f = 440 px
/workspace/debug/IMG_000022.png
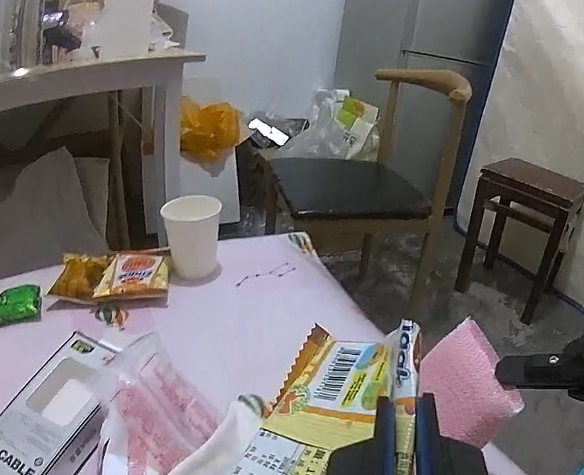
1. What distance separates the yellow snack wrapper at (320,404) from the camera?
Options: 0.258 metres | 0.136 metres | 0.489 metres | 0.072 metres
0.136 metres
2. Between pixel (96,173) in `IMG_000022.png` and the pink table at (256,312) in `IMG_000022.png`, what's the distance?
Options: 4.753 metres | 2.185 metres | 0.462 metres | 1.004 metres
1.004 metres
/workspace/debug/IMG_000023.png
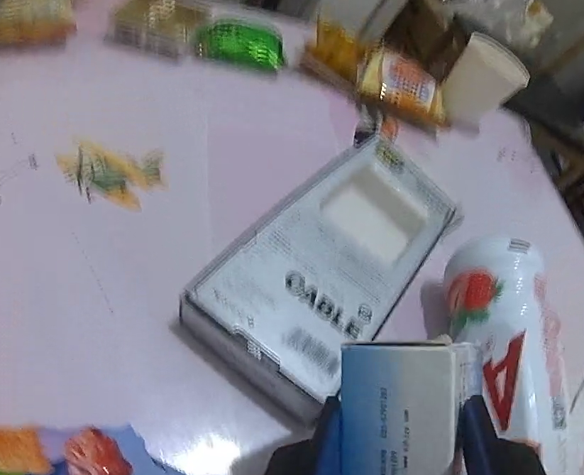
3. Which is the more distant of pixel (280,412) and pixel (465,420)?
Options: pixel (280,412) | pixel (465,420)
pixel (280,412)
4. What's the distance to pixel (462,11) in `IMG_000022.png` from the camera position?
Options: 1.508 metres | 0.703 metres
1.508 metres
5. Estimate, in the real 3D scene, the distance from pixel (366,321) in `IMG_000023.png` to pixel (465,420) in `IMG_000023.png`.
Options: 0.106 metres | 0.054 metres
0.106 metres
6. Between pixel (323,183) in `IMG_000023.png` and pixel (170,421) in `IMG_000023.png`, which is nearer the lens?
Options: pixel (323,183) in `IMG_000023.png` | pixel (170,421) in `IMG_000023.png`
pixel (170,421) in `IMG_000023.png`
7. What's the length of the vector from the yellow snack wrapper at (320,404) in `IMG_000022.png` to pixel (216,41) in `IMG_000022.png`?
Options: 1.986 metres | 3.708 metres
1.986 metres
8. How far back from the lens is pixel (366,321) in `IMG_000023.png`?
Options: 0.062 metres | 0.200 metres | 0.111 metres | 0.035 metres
0.200 metres
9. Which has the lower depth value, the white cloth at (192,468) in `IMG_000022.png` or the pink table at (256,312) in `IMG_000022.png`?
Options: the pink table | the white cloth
the white cloth
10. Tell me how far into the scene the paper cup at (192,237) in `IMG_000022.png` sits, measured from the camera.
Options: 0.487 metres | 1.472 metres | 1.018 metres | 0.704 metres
0.487 metres
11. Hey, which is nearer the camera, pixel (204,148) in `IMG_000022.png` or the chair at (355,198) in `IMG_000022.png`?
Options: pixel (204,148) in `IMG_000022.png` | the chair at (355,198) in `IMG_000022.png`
the chair at (355,198) in `IMG_000022.png`
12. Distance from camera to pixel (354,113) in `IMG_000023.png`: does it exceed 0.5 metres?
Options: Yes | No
No
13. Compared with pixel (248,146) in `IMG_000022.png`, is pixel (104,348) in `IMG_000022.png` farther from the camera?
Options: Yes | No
No
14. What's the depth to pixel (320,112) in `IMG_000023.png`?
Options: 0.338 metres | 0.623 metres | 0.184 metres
0.338 metres
